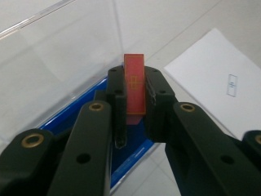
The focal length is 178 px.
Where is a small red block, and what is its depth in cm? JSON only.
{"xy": [135, 87], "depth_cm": 10.4}
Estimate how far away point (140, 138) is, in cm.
16.7
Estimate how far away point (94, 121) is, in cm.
7.0
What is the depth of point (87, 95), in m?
0.176
